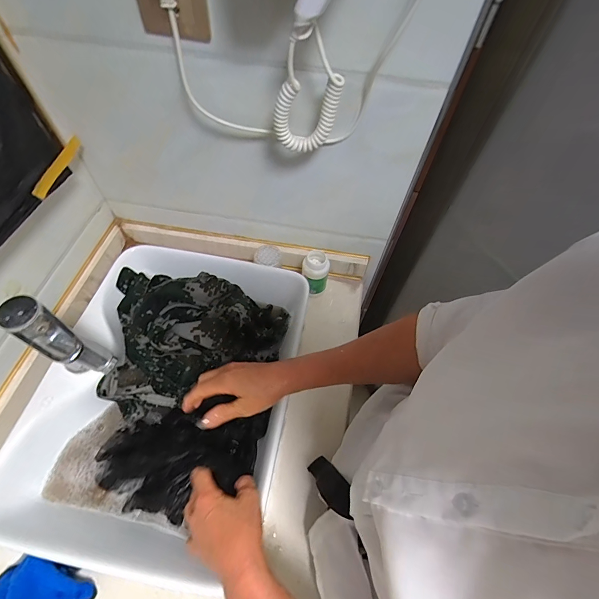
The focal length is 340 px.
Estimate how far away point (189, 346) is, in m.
0.502
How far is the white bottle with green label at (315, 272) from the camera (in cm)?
71.8
